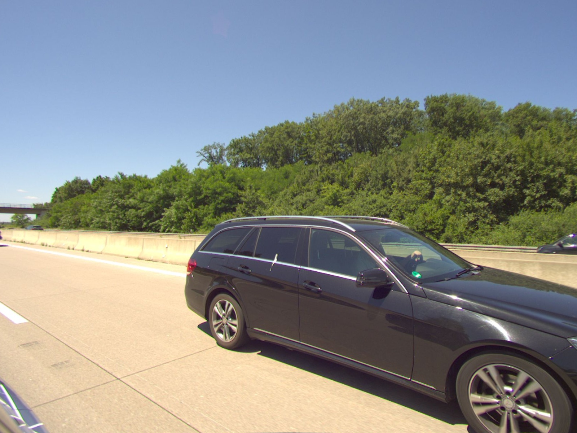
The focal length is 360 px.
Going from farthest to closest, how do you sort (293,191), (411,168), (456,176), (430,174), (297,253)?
(293,191) > (411,168) > (430,174) > (456,176) > (297,253)

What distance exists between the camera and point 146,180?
65.6 meters

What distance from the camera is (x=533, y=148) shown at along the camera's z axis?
3054cm

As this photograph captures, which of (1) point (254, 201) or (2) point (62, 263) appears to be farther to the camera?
(1) point (254, 201)

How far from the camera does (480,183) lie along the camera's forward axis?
29.6m

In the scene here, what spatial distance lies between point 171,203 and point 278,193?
62.7ft

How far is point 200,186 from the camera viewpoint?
56502 millimetres

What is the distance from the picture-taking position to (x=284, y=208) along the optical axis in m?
39.1

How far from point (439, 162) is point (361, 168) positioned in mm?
10393

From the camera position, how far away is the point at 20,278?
953 centimetres

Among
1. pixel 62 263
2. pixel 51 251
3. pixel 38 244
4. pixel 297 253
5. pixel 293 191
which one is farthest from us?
pixel 293 191

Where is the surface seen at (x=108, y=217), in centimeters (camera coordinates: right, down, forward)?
(-3198, 18, 6438)

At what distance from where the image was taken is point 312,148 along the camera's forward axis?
7353 centimetres

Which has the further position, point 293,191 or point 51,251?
point 293,191

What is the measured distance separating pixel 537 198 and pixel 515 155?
12.8 feet

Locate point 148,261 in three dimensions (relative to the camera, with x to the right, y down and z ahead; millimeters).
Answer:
(-5101, 1595, 13146)

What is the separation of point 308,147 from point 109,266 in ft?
216

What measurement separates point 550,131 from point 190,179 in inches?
1964

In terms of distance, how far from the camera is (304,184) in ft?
144

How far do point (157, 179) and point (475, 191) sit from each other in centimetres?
5076

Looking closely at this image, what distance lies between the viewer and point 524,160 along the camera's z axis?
95.7 ft

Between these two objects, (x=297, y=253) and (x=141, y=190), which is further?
(x=141, y=190)

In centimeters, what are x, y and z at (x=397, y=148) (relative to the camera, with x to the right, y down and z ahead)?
(1855, -1120, 6085)
